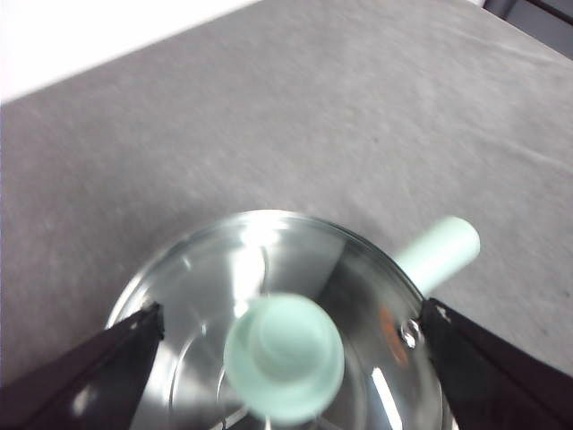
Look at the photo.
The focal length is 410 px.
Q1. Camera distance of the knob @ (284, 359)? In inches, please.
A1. 5.7 in.

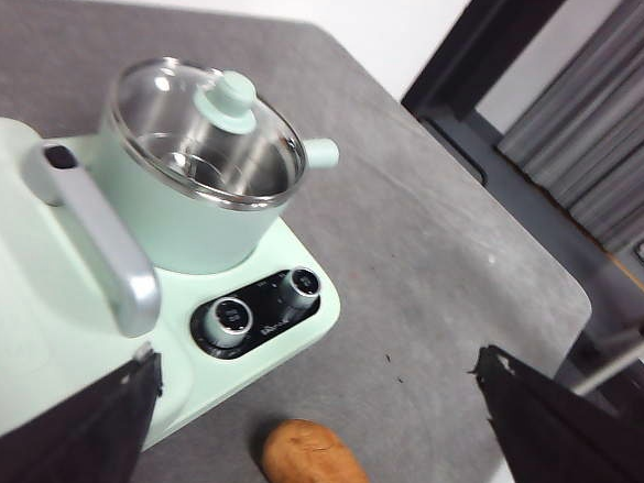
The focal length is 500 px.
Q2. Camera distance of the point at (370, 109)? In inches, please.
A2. 36.6 in.

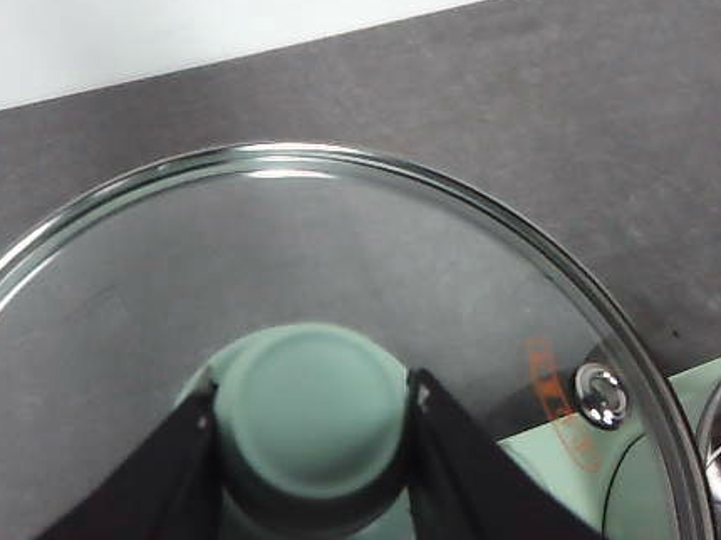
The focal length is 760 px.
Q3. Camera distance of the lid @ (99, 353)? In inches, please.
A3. 6.5 in.

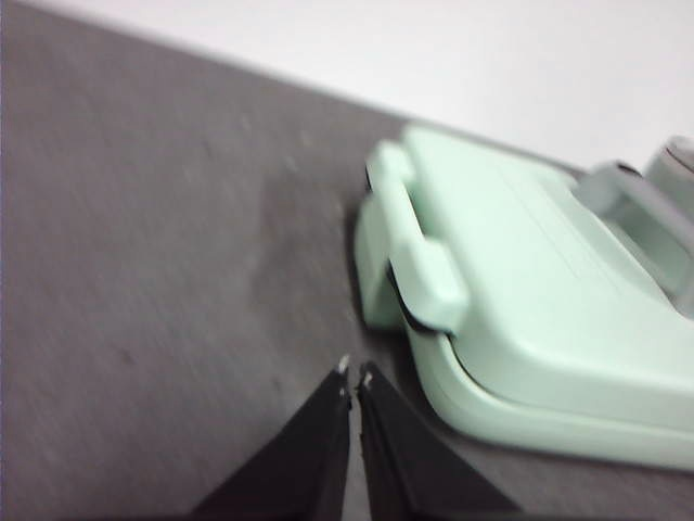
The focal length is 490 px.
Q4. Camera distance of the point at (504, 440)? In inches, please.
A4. 9.7 in.

